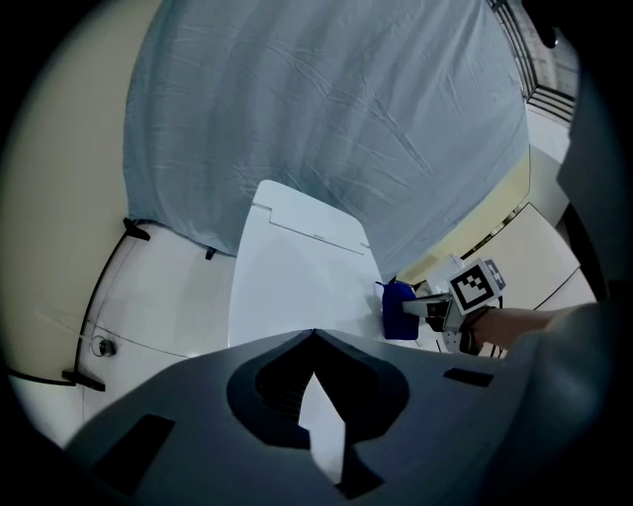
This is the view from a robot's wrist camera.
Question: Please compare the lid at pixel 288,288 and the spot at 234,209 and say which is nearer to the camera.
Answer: The lid at pixel 288,288.

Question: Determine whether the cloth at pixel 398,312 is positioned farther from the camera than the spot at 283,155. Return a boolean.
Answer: False

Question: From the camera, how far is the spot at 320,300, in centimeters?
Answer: 27.8cm.

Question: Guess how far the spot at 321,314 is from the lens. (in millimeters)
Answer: 261mm.

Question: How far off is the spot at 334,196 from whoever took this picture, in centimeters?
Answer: 61.2cm.

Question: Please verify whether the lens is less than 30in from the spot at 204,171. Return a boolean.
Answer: True

